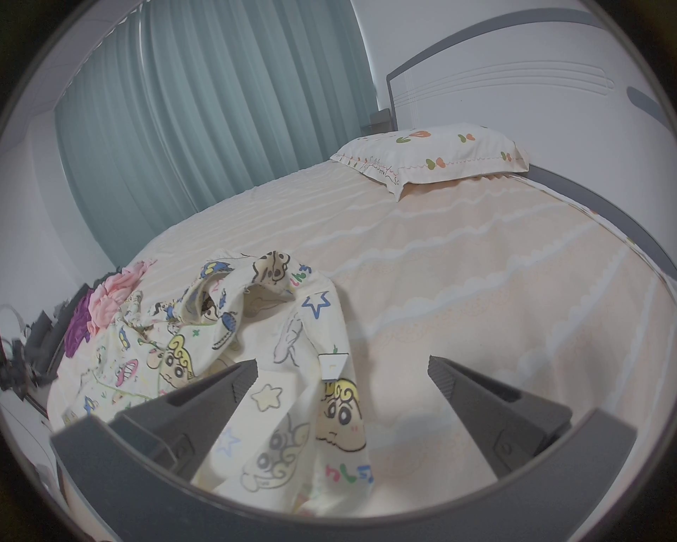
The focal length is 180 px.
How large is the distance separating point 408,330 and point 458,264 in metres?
0.089

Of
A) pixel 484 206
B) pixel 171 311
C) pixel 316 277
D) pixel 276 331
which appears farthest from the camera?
pixel 484 206

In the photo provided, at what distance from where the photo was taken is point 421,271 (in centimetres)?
16.4

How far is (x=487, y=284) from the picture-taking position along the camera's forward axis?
0.132 metres

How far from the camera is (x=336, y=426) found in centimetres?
7.8

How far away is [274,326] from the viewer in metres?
0.139

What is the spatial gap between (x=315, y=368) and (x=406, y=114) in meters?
1.138

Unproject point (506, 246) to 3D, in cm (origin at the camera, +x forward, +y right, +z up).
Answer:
(15.6, 18.6, 2.7)

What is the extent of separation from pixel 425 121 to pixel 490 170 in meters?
0.543

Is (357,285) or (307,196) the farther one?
(307,196)

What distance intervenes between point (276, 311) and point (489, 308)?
176 mm

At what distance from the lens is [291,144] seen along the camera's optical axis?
46.17 inches

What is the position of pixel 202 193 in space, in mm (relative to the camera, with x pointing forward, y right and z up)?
(1239, -1136, 651)

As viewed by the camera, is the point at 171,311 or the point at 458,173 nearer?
the point at 171,311

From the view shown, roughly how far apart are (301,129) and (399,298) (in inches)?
57.93

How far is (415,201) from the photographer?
0.281 m

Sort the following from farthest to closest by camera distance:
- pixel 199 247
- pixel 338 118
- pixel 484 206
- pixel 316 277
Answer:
pixel 338 118
pixel 199 247
pixel 484 206
pixel 316 277

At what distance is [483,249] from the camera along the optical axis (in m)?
0.163

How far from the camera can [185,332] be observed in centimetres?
12.8

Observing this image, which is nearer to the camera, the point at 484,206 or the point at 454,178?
the point at 484,206

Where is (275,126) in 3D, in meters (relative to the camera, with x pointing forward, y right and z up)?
(1.066, -0.450, 1.046)

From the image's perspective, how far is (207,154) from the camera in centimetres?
106.8

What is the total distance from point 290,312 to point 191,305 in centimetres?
10.7
